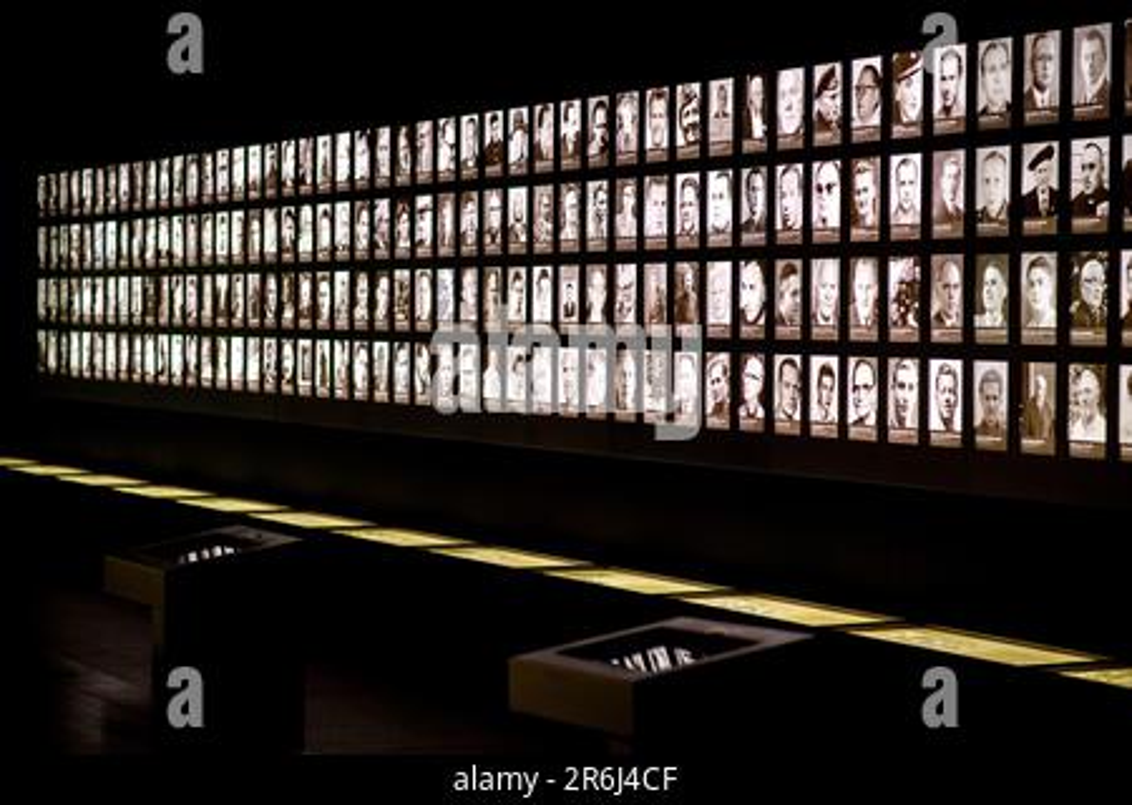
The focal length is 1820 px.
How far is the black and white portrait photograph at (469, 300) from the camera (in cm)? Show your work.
Edges: (469, 267), (469, 325)
True span ≈ 28.8 cm
Span in the image = 325 − 267 = 58 px
Distance = focal length × true span / span in the image = 1820 × 28.8 / 58 = 903.7 cm
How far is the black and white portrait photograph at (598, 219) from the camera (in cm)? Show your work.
Edges: (598, 180), (596, 249)
True span ≈ 31.2 cm
Span in the image = √((598 − 596)² + (249 − 180)²) = 69 px
Distance = focal length × true span / span in the image = 1820 × 31.2 / 69 = 823.0 cm
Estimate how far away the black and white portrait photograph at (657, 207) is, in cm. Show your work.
Edges: (656, 176), (656, 248)
True span ≈ 31.5 cm
Span in the image = 248 − 176 = 72 px
Distance = focal length × true span / span in the image = 1820 × 31.5 / 72 = 796.2 cm
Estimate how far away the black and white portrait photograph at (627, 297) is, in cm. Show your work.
Edges: (627, 264), (625, 324)
True span ≈ 26.9 cm
Span in the image = √((627 − 625)² + (324 − 264)²) = 60 px
Distance = focal length × true span / span in the image = 1820 × 26.9 / 60 = 816.0 cm
